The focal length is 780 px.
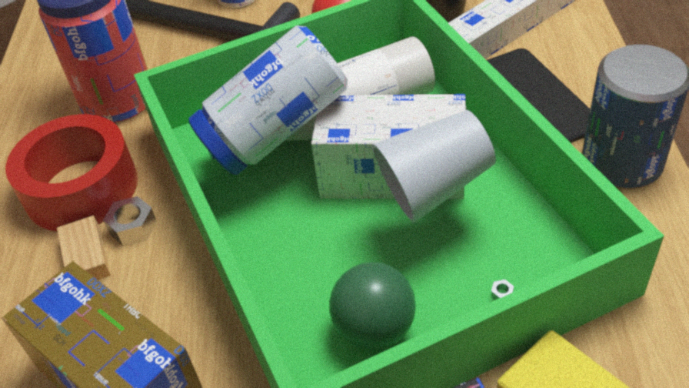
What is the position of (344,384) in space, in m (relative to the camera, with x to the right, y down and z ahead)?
(0.000, 0.125, 0.516)

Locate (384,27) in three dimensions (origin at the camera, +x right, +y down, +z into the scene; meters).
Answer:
(0.043, -0.180, 0.847)

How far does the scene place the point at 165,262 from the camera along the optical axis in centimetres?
69.6

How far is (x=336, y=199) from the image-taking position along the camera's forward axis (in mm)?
727

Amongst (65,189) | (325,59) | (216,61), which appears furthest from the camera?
(216,61)

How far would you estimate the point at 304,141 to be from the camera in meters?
0.783

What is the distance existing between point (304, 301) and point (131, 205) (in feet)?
0.638

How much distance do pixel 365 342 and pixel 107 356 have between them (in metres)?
0.184

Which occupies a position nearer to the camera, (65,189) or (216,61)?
(65,189)

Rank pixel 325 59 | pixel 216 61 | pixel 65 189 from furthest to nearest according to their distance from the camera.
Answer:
pixel 216 61
pixel 65 189
pixel 325 59

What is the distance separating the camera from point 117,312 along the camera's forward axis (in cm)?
56.9

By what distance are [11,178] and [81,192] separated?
2.85 inches

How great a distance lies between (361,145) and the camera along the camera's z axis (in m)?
0.673

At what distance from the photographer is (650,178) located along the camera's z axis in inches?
27.51

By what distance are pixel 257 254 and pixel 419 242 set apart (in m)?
0.142

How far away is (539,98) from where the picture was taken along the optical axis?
789 millimetres

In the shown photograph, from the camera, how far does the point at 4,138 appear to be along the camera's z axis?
829 millimetres

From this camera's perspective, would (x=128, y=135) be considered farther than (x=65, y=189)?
Yes

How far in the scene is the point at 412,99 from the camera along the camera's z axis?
704 millimetres

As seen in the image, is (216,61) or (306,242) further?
(216,61)

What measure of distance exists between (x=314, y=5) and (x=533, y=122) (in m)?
0.308

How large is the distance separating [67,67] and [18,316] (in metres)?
0.301

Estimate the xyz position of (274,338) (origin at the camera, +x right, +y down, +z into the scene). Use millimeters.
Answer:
(-56, 116, 629)
